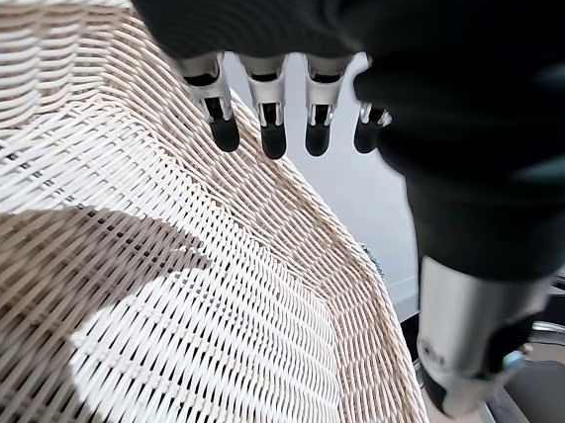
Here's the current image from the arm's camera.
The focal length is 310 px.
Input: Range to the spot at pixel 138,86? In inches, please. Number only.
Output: 8.7
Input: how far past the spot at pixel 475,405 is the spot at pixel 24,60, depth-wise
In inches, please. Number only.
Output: 2.6
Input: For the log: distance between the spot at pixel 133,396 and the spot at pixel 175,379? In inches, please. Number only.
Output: 0.9
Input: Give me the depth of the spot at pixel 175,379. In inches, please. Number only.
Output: 5.8
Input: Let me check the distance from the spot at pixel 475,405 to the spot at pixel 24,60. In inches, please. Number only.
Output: 8.4
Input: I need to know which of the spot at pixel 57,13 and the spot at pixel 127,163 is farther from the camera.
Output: spot at pixel 127,163
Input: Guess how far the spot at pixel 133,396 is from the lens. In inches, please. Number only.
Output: 5.0
